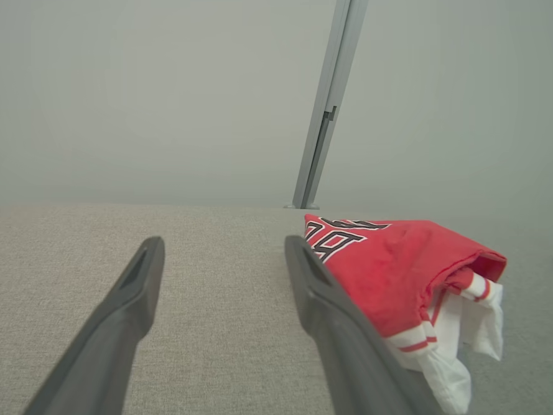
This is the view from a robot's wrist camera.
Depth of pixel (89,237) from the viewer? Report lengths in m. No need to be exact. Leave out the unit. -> 0.35
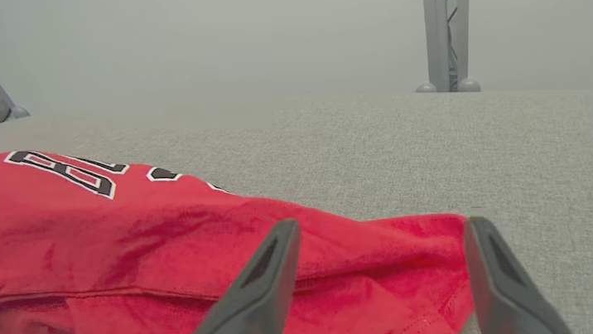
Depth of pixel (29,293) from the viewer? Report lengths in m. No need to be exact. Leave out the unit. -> 0.22
